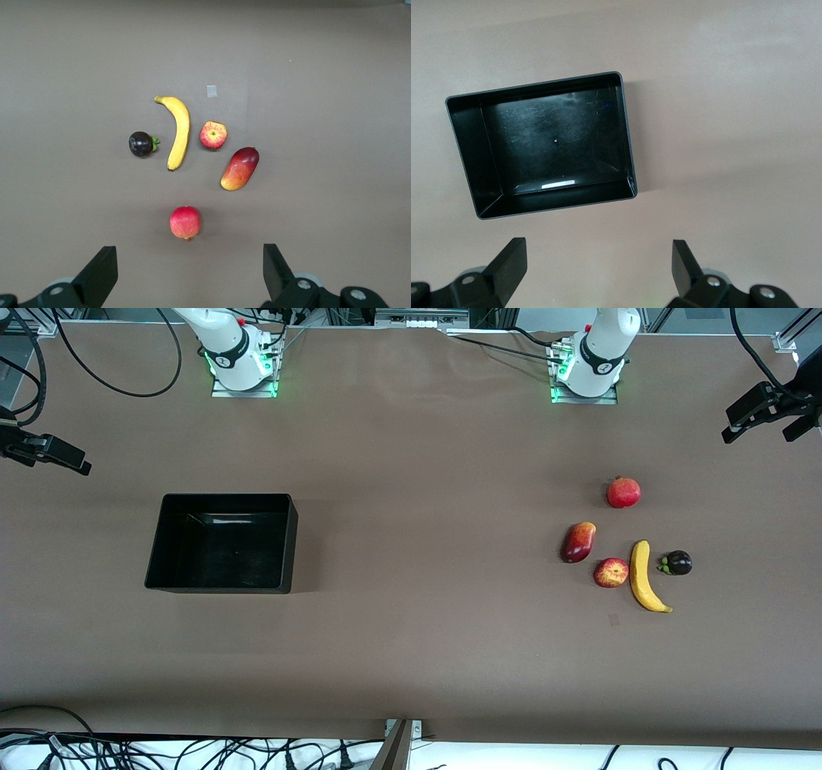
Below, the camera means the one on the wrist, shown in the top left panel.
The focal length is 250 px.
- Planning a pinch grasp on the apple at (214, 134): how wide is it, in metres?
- ~0.06 m
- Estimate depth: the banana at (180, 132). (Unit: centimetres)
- ~61 cm
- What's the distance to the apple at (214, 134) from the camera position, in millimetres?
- ~582 mm
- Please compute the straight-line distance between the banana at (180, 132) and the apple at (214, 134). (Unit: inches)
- ~3 in
